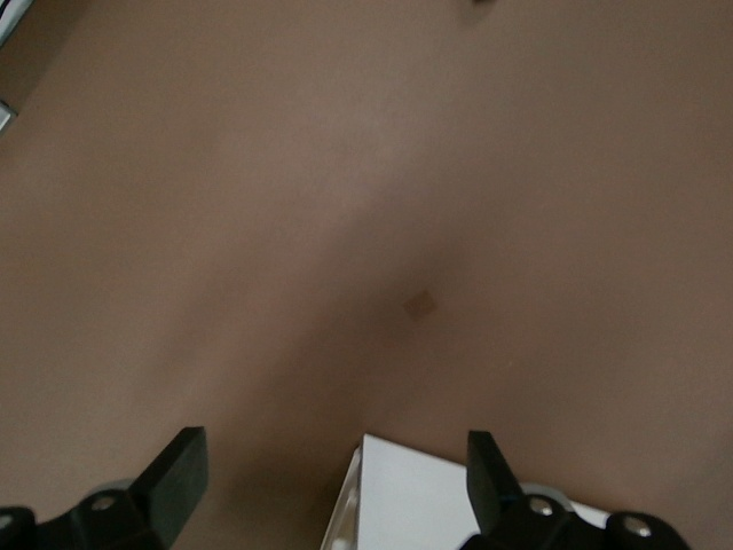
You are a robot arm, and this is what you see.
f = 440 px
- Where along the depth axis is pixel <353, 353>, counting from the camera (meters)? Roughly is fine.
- 0.46 meters.
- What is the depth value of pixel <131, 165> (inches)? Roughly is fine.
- 17 inches.
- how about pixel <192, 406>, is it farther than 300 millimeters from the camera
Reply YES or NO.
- YES.
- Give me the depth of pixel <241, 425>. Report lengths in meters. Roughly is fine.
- 0.48 meters.
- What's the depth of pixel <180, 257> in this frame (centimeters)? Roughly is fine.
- 44 centimeters.
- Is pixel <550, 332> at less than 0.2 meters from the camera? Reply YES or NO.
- NO.
